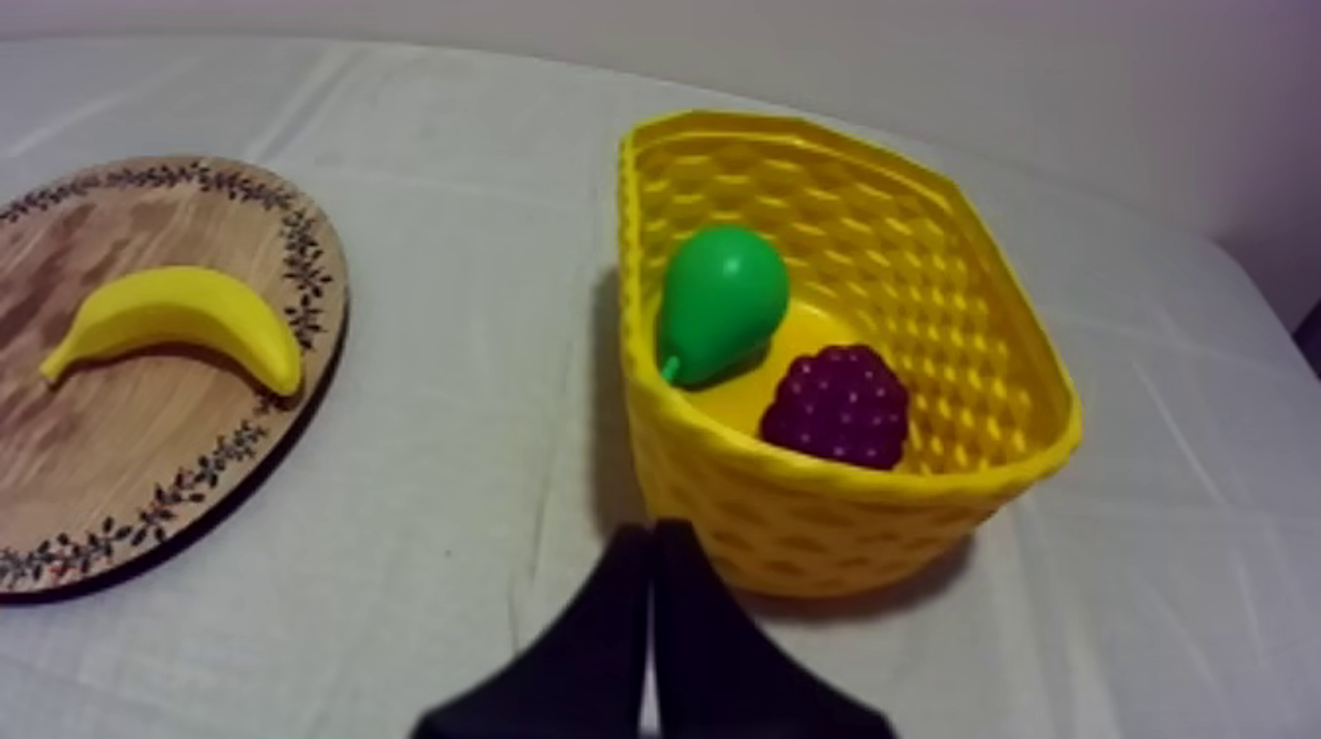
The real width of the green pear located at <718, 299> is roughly 0.058 meters.
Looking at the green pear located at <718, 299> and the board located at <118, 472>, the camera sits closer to the board.
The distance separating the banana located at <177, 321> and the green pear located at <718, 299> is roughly 0.252 meters.
